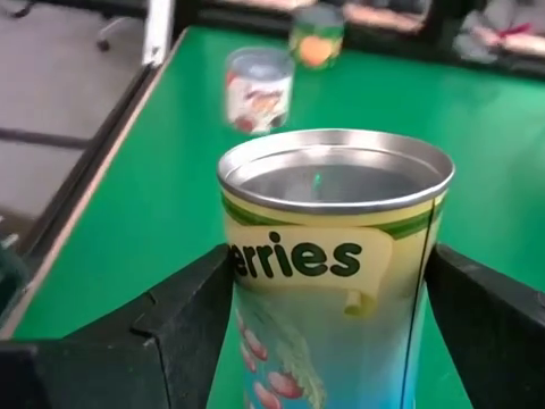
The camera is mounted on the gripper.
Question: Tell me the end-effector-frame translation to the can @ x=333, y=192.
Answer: Left 0.2 cm, up 2.0 cm and forward 0.6 cm

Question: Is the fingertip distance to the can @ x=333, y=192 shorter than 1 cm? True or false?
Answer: False

